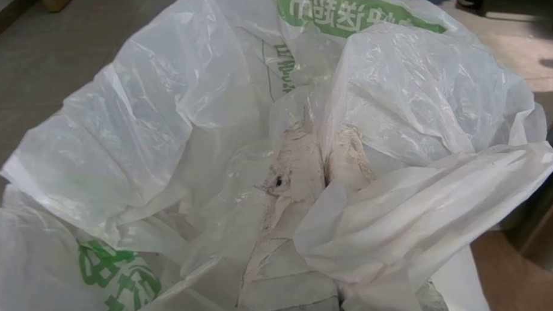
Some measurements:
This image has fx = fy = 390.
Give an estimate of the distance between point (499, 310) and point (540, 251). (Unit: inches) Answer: 6.5 inches
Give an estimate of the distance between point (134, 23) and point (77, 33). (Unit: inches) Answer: 10.0 inches
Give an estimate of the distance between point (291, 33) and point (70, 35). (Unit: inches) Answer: 75.2 inches
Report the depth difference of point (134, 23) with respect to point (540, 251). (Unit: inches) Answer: 40.7 inches
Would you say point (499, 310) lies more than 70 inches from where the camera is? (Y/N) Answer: N
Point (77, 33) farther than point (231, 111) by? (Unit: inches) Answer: 61.5 inches
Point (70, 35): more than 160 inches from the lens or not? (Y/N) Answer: N
